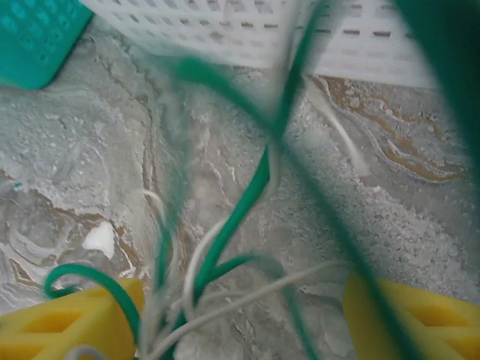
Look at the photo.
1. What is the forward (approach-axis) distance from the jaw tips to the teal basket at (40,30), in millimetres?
Around 147 millimetres to go.
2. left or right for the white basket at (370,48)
Right, I think.
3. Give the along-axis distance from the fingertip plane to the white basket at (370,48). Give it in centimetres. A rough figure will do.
The white basket at (370,48): 6 centimetres.
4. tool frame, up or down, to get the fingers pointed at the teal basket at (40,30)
Go up.
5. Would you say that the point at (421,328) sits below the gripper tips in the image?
Yes.
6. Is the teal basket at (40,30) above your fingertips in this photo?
Yes.
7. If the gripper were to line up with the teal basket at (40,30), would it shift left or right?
Hmm, left.
